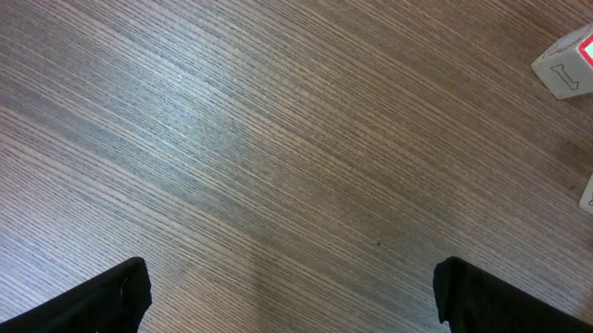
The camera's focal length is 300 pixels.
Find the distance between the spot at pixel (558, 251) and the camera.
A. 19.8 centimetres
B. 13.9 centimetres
A.

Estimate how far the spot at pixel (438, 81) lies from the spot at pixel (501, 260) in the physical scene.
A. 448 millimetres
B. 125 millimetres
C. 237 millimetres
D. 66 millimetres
B.

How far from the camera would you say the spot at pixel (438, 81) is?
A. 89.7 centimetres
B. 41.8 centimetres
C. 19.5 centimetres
C.

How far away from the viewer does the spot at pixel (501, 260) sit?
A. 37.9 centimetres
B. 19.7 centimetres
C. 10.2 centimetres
B.

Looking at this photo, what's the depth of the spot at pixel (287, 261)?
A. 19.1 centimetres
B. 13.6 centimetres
A.

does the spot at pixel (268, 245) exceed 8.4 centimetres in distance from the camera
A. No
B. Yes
B.

